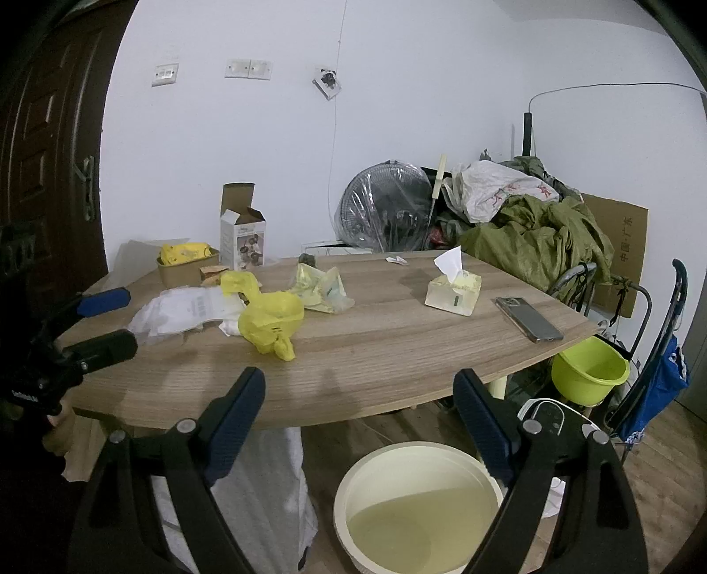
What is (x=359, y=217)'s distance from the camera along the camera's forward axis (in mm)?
1047

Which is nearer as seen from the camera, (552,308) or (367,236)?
(552,308)

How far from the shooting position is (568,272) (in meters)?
0.644

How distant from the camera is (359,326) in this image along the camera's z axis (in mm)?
442

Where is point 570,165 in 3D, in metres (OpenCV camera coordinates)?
(1.483, -0.896, 1.274)

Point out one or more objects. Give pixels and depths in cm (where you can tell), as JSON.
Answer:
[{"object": "lime-green basin", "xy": [590, 371]}, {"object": "crushed pale yellow-green wrapper", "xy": [320, 289], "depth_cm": 51.4}, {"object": "tiny white scrap", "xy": [396, 261], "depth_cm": 77.6}, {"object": "cream bin", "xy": [415, 504], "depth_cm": 37.3}, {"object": "wood-grain table", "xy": [397, 345], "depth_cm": 39.1}, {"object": "crumpled yellow plastic bag", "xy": [267, 320], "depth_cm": 34.7}]

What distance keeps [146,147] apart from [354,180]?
32.42 inches

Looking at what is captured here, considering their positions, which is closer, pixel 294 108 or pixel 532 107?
pixel 294 108

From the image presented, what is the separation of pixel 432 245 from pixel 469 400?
113.5cm

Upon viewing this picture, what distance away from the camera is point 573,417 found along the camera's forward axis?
0.635 m

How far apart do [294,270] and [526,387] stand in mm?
1248

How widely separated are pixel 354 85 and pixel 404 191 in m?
0.527

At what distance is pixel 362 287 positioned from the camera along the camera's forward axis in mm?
596

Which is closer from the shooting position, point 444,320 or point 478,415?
point 478,415

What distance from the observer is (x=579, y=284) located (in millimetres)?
700

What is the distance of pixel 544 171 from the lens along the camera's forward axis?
4.184 feet

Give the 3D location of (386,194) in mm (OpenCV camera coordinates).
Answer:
(114, -395, 1013)

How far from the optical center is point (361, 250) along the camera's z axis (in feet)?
3.574
